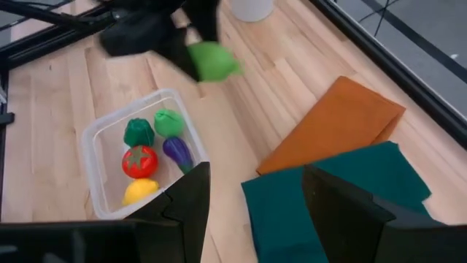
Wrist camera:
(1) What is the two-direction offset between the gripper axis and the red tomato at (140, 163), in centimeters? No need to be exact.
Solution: Left 15 centimeters and down 11 centimeters
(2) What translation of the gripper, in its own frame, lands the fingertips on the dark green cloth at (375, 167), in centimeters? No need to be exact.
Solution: Right 19 centimeters, down 11 centimeters and forward 20 centimeters
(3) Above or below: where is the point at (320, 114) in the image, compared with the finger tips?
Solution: Above
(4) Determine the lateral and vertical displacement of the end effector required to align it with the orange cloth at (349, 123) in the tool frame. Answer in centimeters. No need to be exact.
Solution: Right 18 centimeters and down 6 centimeters
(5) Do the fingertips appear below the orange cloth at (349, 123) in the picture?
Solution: Yes
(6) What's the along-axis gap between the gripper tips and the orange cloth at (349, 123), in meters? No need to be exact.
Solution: 0.27 meters
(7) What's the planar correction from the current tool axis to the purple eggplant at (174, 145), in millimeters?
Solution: Left 104 millimeters and down 96 millimeters
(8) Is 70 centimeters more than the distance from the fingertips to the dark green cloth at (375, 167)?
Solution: Yes
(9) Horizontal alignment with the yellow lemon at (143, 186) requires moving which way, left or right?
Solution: Left
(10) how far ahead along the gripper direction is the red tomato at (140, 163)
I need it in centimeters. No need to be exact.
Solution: 23 centimeters
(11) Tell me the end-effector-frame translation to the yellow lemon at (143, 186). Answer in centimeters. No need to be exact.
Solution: Left 14 centimeters, down 14 centimeters and forward 21 centimeters
